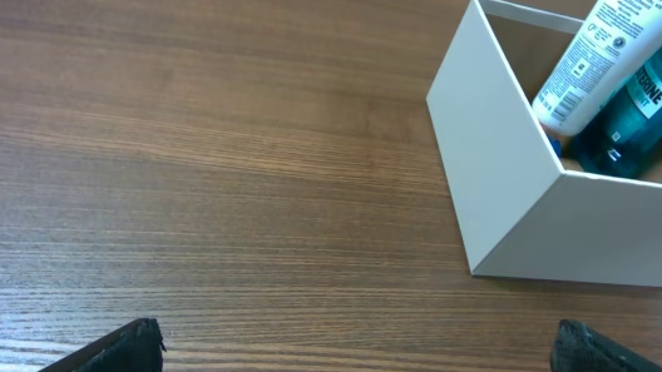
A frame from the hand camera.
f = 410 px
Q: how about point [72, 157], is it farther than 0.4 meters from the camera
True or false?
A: false
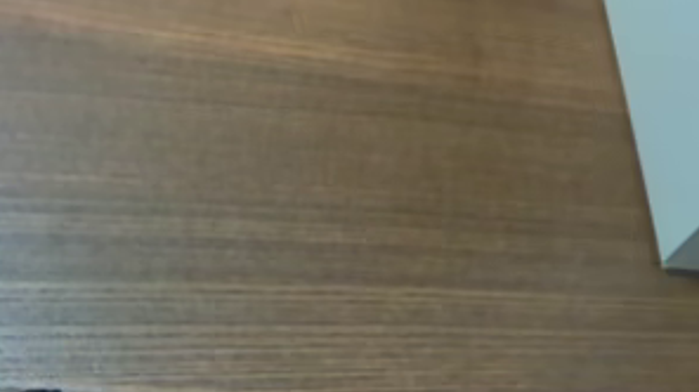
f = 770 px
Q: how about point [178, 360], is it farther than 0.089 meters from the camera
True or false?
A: true
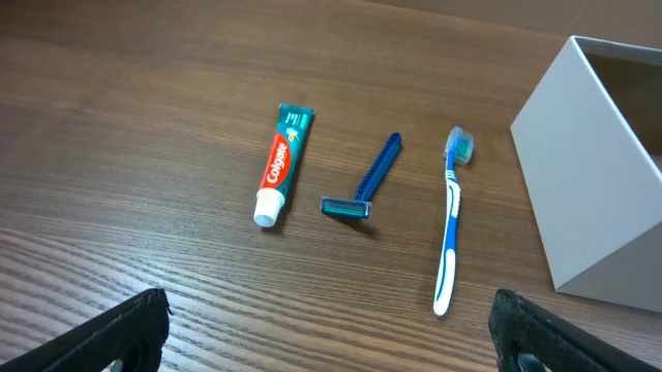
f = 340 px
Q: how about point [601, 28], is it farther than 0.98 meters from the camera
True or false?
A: false
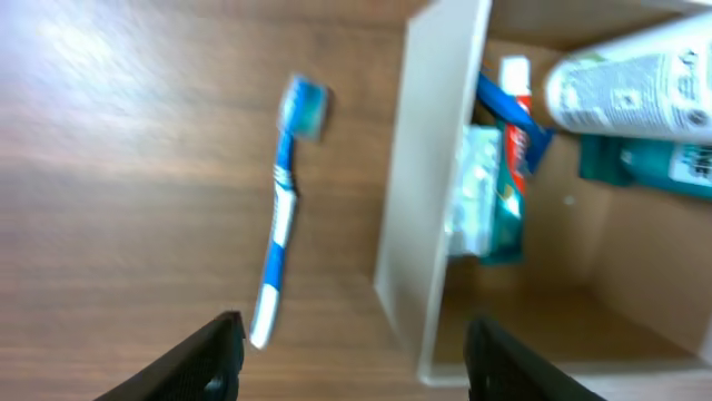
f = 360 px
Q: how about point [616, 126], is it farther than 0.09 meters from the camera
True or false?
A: true
